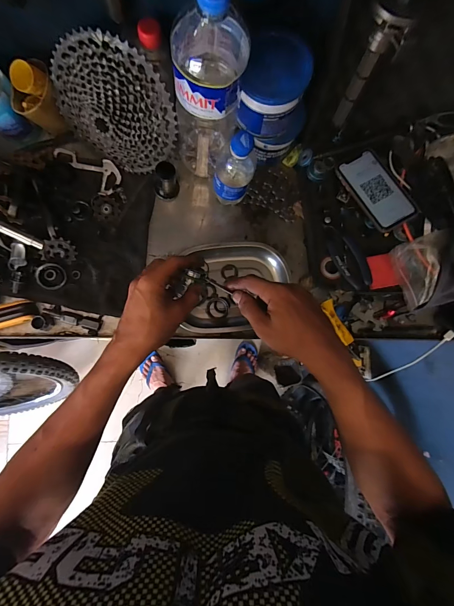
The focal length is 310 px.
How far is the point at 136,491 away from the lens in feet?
0.912

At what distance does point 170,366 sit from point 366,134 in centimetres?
110.4

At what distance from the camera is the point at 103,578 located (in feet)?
0.629

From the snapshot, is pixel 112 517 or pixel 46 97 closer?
pixel 112 517

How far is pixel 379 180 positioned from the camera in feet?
1.779

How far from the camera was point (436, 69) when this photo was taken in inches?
18.21

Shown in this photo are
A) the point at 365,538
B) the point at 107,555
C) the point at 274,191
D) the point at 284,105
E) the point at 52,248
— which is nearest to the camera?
the point at 107,555

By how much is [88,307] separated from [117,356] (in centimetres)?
21.6

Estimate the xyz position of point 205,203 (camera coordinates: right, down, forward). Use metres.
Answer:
(-0.041, -0.187, 0.579)

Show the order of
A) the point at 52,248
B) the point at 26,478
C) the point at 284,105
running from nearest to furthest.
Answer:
the point at 26,478 < the point at 284,105 < the point at 52,248

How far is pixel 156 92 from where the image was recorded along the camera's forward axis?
1.428 feet

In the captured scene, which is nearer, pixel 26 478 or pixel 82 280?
pixel 26 478

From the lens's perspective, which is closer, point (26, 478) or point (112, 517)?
point (112, 517)

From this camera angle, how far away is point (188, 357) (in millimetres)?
1378

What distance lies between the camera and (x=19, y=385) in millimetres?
1221

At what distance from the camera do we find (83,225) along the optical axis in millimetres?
540

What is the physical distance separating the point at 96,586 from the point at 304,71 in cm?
56.0

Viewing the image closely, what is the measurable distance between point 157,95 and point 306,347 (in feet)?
1.324

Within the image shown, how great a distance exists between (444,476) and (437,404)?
17.5cm

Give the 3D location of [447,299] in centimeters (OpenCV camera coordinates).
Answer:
(38.0, -0.6, 53.0)

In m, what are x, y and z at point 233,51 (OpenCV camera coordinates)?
(0.008, -0.308, 0.377)

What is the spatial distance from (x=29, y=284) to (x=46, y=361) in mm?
499

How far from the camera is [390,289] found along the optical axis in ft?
1.714
